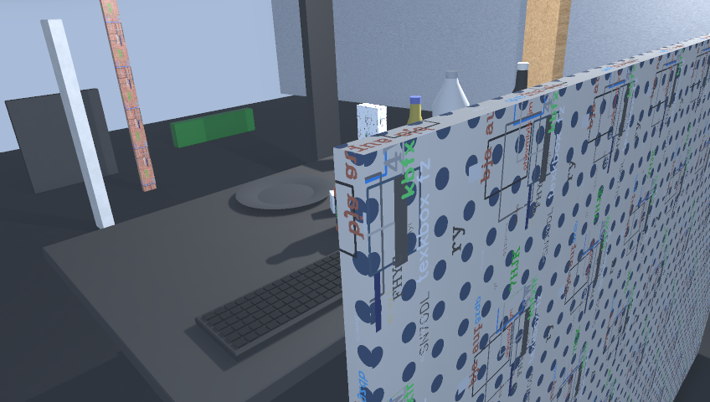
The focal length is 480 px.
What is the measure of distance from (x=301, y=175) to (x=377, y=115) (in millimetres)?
293

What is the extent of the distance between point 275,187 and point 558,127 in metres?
1.064

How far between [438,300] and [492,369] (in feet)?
0.407

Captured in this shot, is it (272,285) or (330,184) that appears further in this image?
(330,184)

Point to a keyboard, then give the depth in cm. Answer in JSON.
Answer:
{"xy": [275, 307], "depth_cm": 78.3}

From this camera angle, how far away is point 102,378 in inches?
60.68

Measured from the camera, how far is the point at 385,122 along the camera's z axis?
147.9 centimetres

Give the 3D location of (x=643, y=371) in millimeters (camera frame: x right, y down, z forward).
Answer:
(523, 309, 868)

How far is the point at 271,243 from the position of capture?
1031 millimetres

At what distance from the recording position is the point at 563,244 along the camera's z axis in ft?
1.344

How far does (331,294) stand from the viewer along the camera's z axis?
80.8 centimetres

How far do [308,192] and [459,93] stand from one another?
1.532 ft

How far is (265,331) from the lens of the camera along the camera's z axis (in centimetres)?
72.4

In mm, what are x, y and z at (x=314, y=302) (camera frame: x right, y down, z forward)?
(-67, 167, 788)

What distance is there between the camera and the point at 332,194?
1153 millimetres

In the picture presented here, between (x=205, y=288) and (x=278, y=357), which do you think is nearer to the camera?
(x=278, y=357)

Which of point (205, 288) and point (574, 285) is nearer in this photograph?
point (574, 285)

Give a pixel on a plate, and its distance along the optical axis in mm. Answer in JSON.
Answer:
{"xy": [284, 191], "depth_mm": 1308}

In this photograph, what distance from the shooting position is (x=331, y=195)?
1.159m
